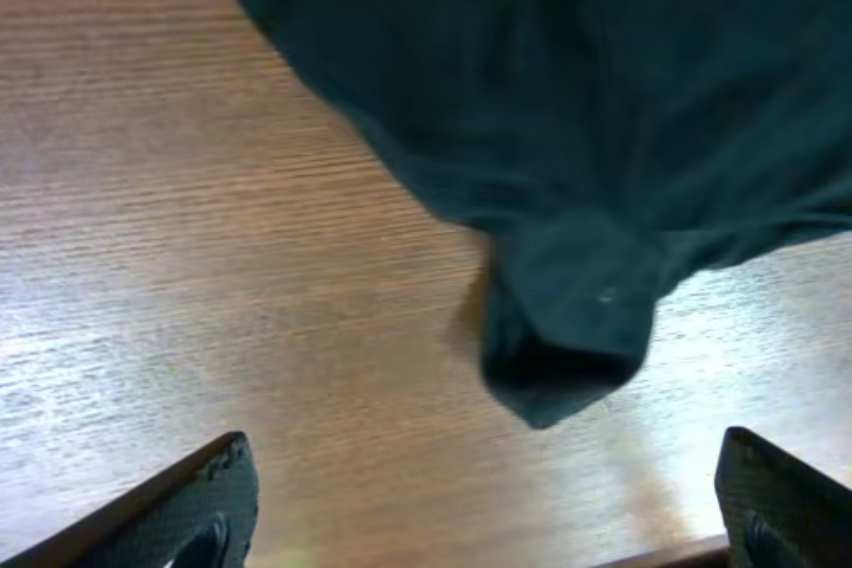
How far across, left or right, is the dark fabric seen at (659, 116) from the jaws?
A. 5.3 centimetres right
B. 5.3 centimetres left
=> A.
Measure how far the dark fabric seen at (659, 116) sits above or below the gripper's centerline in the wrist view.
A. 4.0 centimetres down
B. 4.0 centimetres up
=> B.
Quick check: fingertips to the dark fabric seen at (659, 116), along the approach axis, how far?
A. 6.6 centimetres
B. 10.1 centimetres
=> B.
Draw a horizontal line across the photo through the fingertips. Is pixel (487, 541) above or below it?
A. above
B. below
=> B.
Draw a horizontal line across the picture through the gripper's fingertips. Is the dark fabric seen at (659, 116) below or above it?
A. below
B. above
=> B.
